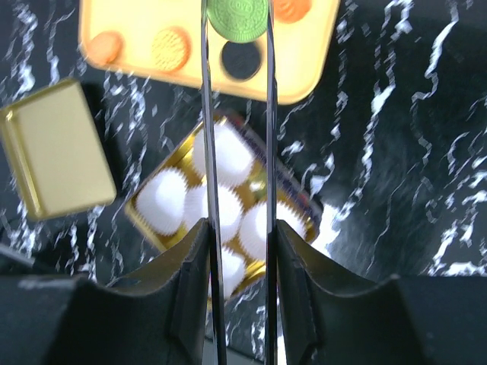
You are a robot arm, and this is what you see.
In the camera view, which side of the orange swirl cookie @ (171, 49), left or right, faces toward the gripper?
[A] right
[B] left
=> A
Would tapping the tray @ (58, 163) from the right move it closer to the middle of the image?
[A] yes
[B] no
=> B
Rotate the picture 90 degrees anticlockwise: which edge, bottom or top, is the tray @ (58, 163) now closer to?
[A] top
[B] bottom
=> B
